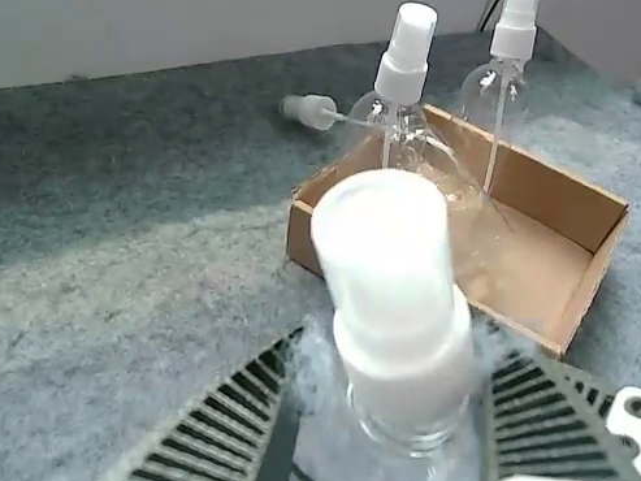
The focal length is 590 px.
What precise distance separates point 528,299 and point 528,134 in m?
0.208

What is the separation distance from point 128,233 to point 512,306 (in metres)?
0.225

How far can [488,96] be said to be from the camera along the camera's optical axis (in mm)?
346

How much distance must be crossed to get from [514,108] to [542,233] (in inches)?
3.68

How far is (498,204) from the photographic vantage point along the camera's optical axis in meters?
0.413

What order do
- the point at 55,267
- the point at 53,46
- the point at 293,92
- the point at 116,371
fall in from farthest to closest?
the point at 293,92 > the point at 53,46 > the point at 55,267 > the point at 116,371

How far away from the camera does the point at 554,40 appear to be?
67.8 cm

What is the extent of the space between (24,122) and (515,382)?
384 millimetres

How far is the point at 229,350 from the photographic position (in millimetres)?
288

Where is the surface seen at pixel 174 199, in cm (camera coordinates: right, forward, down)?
(-8.9, 36.4, -2.5)

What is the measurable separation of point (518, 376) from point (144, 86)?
16.10 inches

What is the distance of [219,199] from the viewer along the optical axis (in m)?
0.370

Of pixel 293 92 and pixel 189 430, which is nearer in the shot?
pixel 189 430

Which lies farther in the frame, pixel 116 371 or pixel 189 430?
pixel 116 371

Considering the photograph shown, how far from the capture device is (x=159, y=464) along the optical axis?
93mm

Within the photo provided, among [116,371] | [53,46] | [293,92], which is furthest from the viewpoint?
[293,92]

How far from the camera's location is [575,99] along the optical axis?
1.862 ft

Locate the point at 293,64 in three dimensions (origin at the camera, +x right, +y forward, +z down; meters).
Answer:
(-0.024, 0.516, -0.154)

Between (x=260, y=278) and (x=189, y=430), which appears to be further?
(x=260, y=278)

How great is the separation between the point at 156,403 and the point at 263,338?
5.9 centimetres

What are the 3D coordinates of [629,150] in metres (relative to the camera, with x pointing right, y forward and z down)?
(0.276, 0.510, -0.081)

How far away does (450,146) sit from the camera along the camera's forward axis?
396mm

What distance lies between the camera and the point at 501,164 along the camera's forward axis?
15.42 inches
